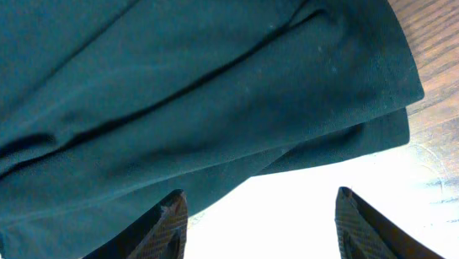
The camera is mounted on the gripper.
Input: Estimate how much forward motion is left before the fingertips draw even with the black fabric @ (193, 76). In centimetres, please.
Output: About 12.8 cm, forward only.
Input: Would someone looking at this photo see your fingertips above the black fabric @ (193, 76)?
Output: No.
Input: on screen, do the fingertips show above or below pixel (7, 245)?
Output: In the frame, the fingertips are above pixel (7, 245).
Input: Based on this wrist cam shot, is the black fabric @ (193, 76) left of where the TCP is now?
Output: yes
